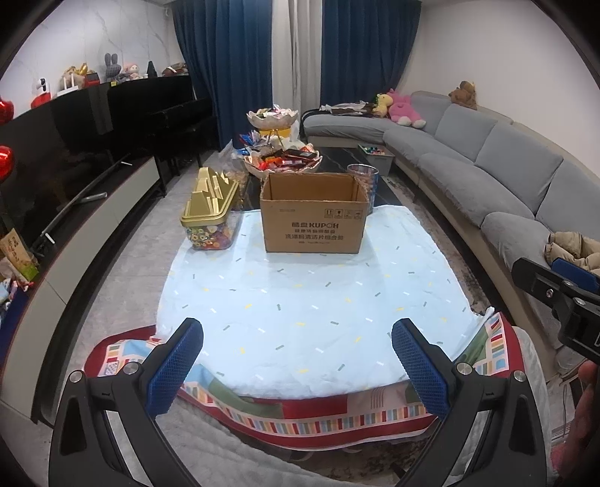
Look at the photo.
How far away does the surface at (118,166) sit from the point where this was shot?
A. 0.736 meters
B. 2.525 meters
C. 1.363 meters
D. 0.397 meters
C.
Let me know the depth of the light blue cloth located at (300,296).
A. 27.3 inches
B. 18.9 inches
B.
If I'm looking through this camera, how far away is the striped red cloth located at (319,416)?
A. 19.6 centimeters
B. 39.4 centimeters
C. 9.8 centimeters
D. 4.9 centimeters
B.
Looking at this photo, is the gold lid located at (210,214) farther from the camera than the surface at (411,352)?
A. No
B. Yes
B.
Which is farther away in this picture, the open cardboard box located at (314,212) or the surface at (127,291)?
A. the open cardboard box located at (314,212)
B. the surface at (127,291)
B.
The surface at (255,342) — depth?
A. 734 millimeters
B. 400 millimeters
B.
